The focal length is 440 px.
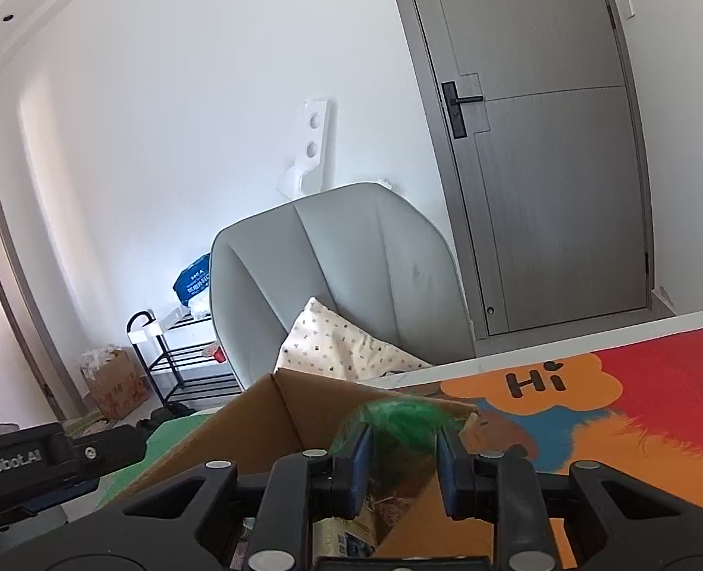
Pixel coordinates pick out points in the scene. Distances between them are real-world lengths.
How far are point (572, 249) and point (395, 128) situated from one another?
87.4 cm

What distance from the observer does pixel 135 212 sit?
200.3 cm

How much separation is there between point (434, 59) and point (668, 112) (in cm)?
88.3

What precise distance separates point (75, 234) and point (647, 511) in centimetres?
264.3

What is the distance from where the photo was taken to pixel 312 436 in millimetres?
293

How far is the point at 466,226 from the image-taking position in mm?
1732

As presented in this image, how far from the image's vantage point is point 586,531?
63 mm

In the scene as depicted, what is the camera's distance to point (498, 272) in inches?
69.88

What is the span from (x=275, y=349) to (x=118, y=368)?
6.173ft

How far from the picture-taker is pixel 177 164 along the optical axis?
1.878m

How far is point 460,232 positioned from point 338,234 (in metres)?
1.005

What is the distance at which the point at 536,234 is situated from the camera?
1.691 meters

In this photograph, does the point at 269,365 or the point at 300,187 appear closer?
the point at 269,365

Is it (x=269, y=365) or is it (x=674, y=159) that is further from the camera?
(x=674, y=159)

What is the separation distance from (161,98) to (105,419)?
173.9 centimetres

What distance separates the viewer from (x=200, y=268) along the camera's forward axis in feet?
6.321

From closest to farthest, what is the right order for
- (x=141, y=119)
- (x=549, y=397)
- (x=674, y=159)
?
(x=549, y=397) → (x=674, y=159) → (x=141, y=119)

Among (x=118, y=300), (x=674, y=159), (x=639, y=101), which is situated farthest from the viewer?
(x=118, y=300)

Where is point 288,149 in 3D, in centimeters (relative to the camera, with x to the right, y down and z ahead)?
(-26.4, -55.8, 176.0)

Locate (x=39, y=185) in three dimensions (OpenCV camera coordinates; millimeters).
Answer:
(-1822, -619, 2066)

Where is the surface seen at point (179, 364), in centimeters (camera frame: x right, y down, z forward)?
(-93.5, 40.2, 224.4)

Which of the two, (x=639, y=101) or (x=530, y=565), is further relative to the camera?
(x=639, y=101)

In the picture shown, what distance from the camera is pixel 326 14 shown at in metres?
1.543
